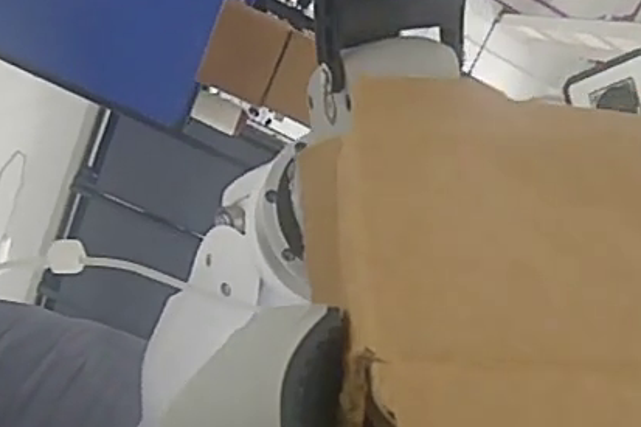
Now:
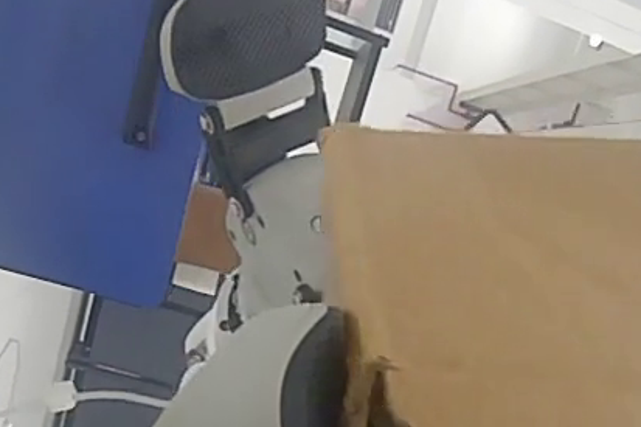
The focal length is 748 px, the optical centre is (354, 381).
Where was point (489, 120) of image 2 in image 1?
[547, 1]
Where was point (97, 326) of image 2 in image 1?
[108, 148]
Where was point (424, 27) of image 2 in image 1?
out of view
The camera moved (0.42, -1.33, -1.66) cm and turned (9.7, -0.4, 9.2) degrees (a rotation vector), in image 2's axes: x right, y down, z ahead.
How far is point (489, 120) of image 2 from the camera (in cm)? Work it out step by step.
Same point in image 1: (547, 1)
Lens distortion: small
With the camera's turn undone = (547, 1) rotated by (-9.7, 0.4, -9.2) degrees = (490, 124)
Shift in y = 124 − 120 = 4 px, too small to triangulate
Depth by eye ≈ 761.6 cm
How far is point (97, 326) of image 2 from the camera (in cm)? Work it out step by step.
Same point in image 1: (108, 148)
Lens distortion: small
With the camera's turn undone = (108, 148) rotated by (-9.7, 0.4, -9.2) degrees = (99, 321)
Shift in y = 321 − 326 = -5 px, too small to triangulate
Depth by eye ≈ 427.8 cm
